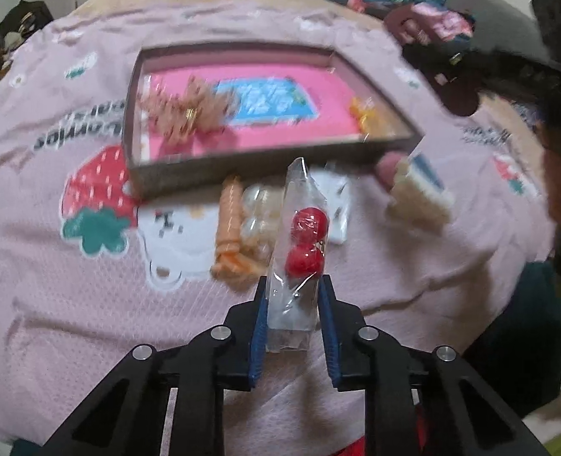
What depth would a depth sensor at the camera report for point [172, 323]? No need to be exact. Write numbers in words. One hundred forty-two millimetres.
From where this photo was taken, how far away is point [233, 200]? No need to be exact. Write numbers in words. One hundred eighty-two millimetres.
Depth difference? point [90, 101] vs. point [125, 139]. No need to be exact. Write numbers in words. Fifty-three millimetres.
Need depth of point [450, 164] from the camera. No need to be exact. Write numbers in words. Two hundred ninety-eight millimetres.
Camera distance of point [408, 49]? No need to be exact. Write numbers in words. One hundred twenty-five millimetres.
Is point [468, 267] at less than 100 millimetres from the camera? No.
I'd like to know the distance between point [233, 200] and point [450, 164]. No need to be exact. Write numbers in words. Three hundred three millimetres.
